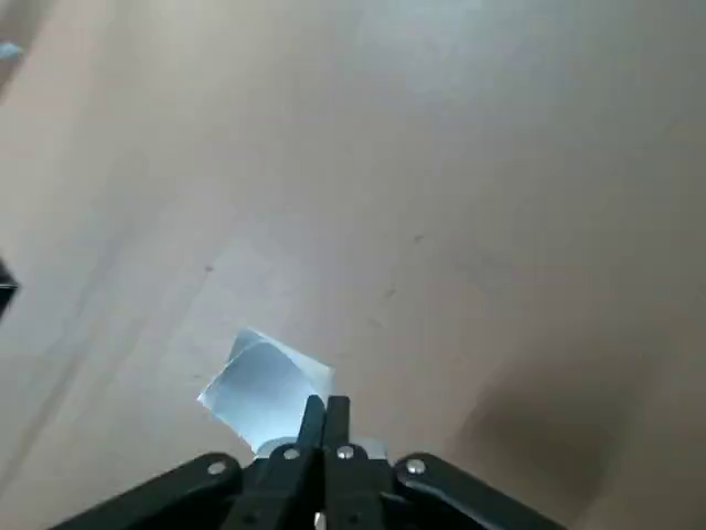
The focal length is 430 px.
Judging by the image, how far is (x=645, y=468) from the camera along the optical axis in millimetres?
181

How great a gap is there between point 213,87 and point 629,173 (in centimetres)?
33.0

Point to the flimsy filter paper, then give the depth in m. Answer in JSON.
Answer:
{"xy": [259, 382], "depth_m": 0.179}

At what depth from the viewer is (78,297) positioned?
15.44 inches

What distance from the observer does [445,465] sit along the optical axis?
103 millimetres

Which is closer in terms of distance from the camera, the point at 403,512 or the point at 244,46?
the point at 403,512

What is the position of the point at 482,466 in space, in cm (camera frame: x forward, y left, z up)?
(21.0, -6.3, -9.9)

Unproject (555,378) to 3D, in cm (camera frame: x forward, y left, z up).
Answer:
(20.5, -9.7, -5.4)

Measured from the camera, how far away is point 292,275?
0.29 meters

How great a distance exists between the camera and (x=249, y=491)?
0.289 ft

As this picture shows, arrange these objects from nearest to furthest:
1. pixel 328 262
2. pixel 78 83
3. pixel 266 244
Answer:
1. pixel 328 262
2. pixel 266 244
3. pixel 78 83

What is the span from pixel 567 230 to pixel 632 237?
0.094 ft

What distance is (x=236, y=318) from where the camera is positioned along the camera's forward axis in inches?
11.88

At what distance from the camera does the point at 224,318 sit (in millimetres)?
307

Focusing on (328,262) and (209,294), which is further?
(209,294)

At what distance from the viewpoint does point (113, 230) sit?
0.39m

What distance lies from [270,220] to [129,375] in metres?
0.17

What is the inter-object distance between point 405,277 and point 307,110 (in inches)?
6.09
